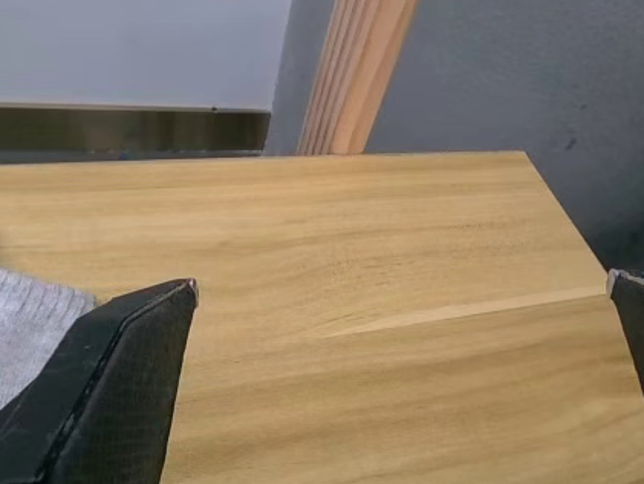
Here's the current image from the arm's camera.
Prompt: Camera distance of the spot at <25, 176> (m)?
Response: It's roughly 0.247 meters from the lens.

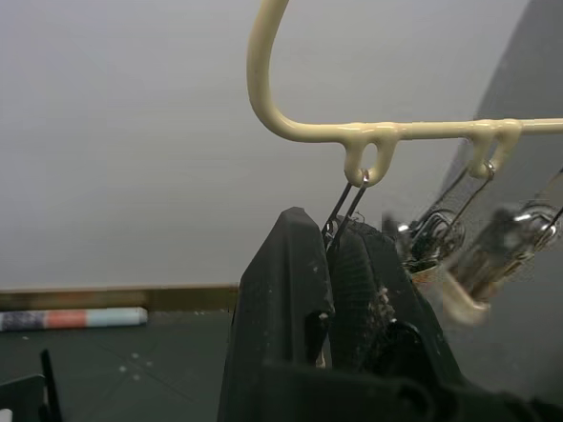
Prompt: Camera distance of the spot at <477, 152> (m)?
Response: It's roughly 0.120 meters from the lens.

